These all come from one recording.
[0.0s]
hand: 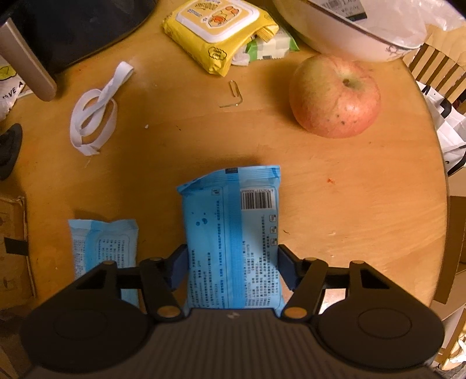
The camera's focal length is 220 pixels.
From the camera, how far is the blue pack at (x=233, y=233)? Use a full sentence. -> The distance from the camera to the blue pack at (x=233, y=233) is 12.7 cm.
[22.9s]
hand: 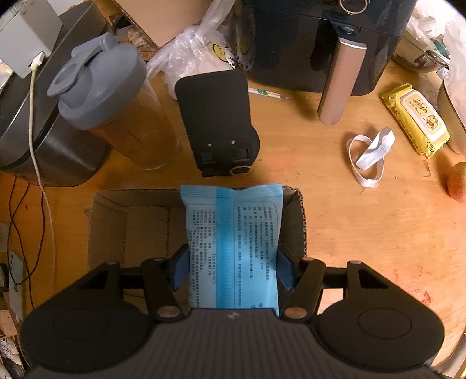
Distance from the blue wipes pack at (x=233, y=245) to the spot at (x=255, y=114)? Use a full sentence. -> The distance separating the spot at (x=255, y=114) and the blue wipes pack at (x=233, y=245) is roughly 24.2 cm.
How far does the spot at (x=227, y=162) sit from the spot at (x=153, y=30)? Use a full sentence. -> Between the spot at (x=153, y=30) and the spot at (x=227, y=162), the distance is 31.3 cm.
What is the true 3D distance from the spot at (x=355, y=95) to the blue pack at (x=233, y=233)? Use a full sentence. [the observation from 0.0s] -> As the crow flies, the spot at (x=355, y=95) to the blue pack at (x=233, y=233) is 12.9 cm.
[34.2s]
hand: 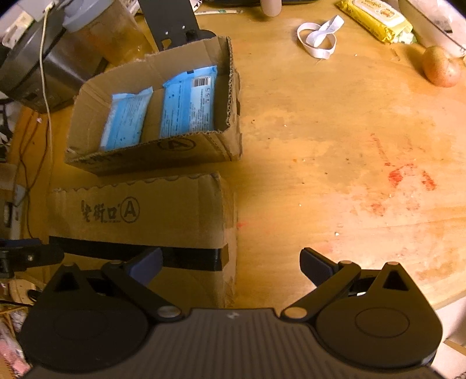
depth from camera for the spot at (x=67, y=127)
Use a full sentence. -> In this image, the depth of the spot at (x=67, y=127) is roughly 33.7 cm.
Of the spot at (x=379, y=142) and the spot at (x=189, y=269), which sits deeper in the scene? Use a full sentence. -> Of the spot at (x=379, y=142) and the spot at (x=189, y=269), the camera is farther from the spot at (x=379, y=142).
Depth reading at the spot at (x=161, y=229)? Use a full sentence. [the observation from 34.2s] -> The camera depth at the spot at (x=161, y=229) is 17.1 cm.
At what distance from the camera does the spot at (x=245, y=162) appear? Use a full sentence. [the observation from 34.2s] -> The distance from the camera to the spot at (x=245, y=162) is 25.7 cm.
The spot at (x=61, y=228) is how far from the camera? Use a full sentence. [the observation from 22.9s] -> The distance from the camera to the spot at (x=61, y=228) is 29.7 cm.
